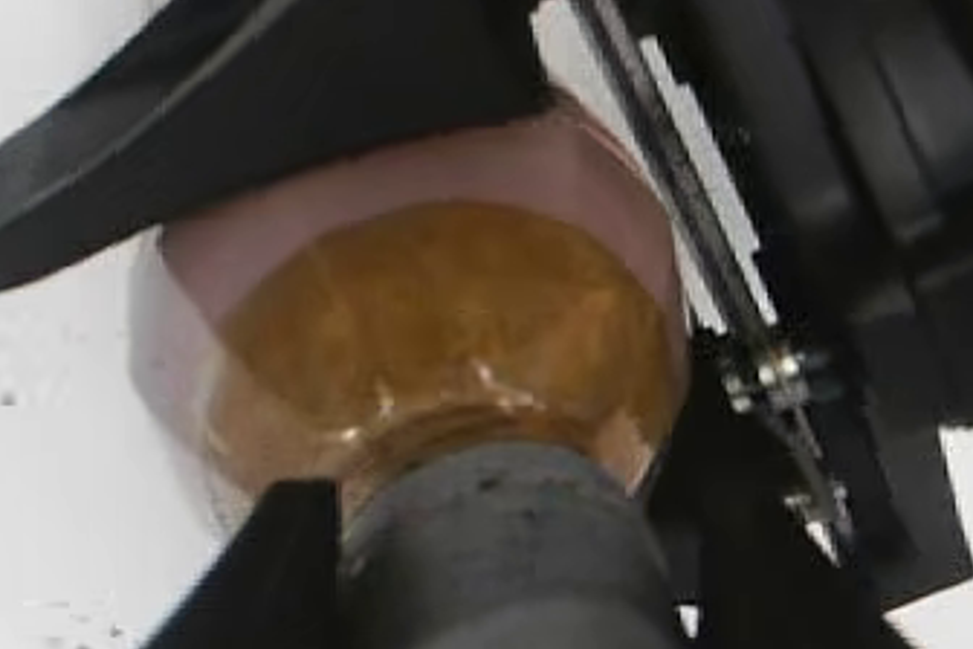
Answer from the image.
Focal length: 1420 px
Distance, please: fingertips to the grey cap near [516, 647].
1.7 centimeters
